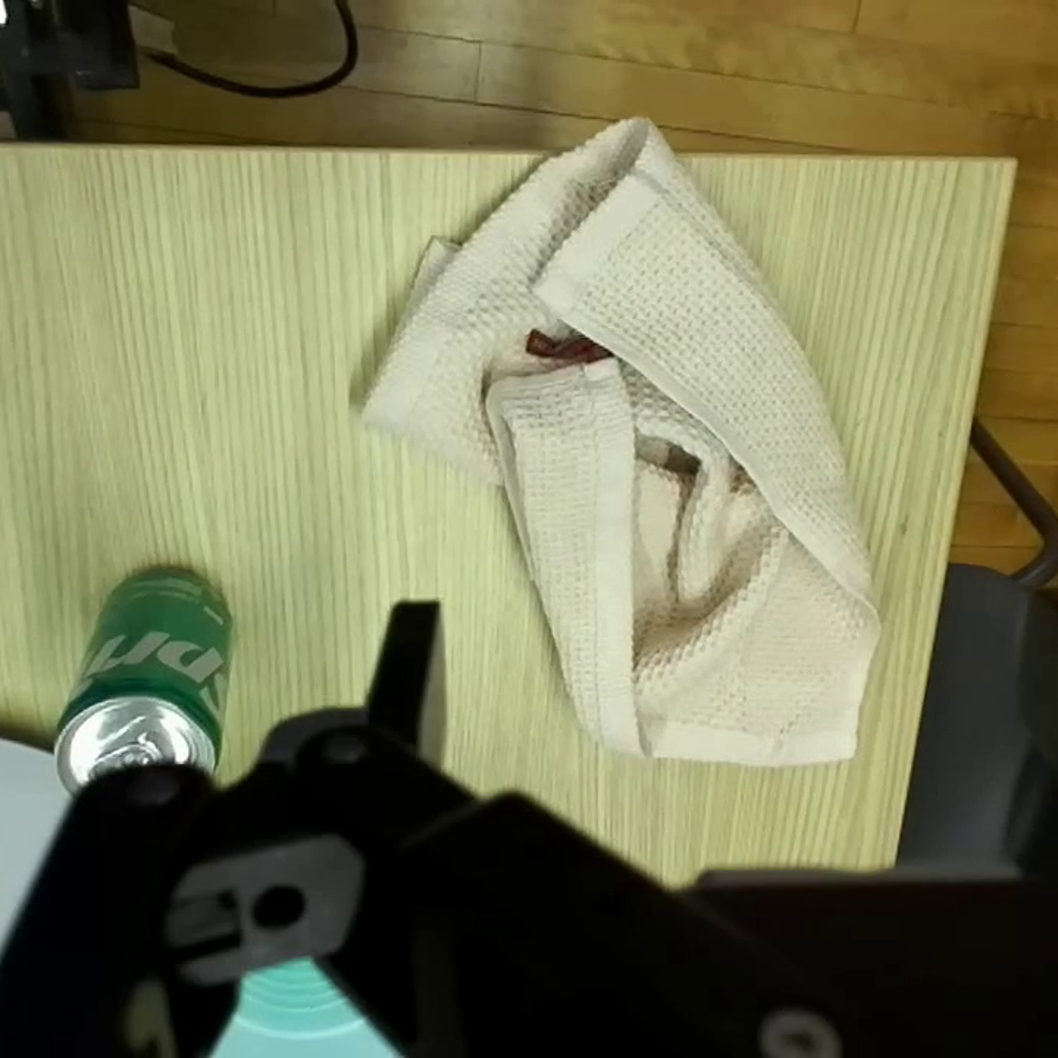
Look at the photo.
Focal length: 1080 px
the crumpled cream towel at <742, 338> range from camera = 46 centimeters.
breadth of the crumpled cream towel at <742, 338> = 16 centimeters.
